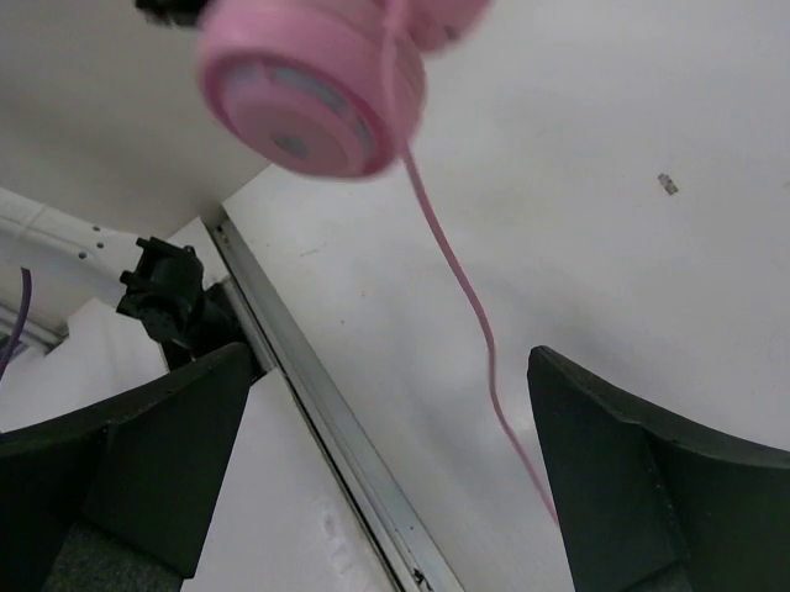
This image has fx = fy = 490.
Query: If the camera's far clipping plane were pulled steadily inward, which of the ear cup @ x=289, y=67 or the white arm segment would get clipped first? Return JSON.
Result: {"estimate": "the white arm segment"}
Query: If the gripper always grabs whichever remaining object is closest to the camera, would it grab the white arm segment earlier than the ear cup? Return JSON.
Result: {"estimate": "no"}
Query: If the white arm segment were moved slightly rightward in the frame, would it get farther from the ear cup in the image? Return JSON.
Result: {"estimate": "no"}
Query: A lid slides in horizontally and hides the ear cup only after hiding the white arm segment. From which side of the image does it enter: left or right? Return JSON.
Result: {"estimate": "left"}
